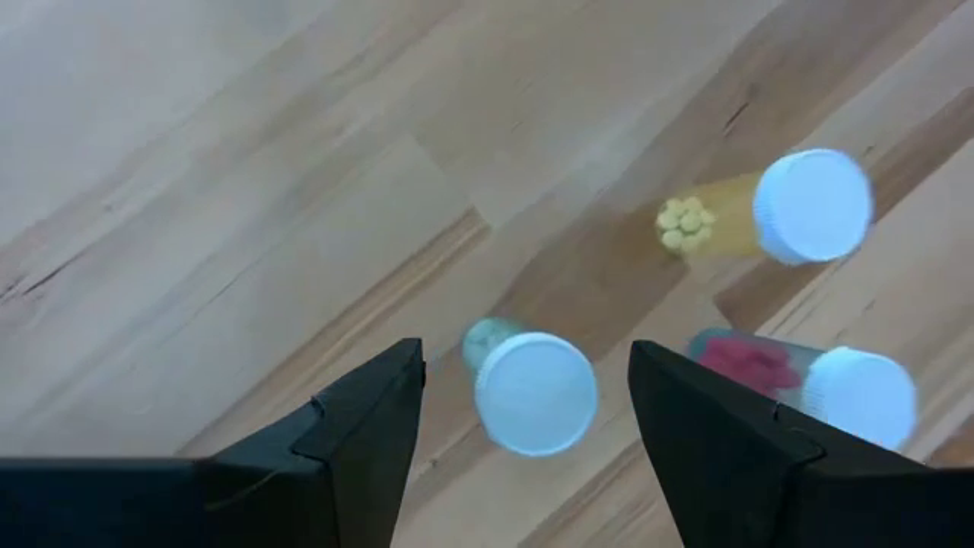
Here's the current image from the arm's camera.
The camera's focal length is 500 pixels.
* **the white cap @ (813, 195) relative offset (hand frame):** 6.3 cm to the right, then 3.5 cm up, then 1.5 cm forward.
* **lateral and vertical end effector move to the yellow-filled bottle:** 5.8 cm to the right, then 3.1 cm up.
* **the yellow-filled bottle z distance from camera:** 11.1 cm.
